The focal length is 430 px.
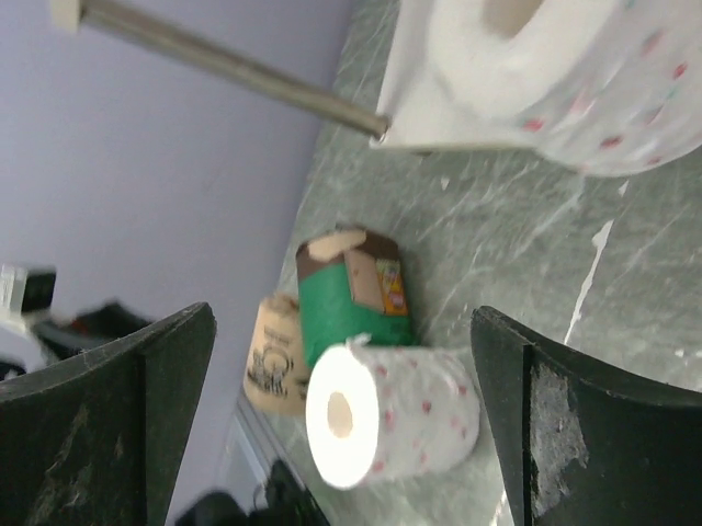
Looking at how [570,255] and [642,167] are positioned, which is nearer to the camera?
[642,167]

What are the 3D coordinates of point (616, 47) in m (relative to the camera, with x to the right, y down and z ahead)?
(0.095, -0.078, 0.157)

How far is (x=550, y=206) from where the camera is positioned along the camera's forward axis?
0.35 m

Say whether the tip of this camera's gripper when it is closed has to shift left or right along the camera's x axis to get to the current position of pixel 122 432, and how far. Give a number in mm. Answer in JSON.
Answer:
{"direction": "left", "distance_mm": 46}

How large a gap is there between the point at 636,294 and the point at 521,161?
0.15 meters

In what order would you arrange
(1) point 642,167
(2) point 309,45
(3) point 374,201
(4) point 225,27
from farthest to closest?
1. (2) point 309,45
2. (4) point 225,27
3. (3) point 374,201
4. (1) point 642,167

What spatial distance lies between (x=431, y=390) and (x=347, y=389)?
6.9 centimetres

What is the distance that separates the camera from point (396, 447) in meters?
0.32

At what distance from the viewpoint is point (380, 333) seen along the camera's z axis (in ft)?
1.32

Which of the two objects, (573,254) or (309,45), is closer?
(573,254)

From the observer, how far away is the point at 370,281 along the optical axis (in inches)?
16.70

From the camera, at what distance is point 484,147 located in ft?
1.18

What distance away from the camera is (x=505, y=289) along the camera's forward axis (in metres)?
0.38

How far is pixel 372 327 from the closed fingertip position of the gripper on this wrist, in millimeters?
256

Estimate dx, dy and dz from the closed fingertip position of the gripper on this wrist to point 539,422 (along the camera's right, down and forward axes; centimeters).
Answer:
(4.4, 2.0, -5.2)

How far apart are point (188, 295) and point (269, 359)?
0.867 ft

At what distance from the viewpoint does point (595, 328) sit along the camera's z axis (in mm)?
308

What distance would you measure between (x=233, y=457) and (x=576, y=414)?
0.82m

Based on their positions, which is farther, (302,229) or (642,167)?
(302,229)

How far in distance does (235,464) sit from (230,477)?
1.13 inches

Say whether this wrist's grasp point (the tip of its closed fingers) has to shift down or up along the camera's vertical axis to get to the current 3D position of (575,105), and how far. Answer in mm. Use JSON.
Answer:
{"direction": "up", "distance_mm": 83}

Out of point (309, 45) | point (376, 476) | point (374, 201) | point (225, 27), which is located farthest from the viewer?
point (309, 45)

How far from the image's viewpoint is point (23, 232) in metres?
0.56

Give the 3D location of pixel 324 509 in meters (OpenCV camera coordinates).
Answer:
(-0.045, 0.316, 0.542)

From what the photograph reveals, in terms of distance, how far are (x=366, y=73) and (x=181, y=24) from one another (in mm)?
264

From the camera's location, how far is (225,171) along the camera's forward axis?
2.206 ft

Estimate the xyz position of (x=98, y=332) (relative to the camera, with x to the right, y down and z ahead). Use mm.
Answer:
(-256, 71, 419)
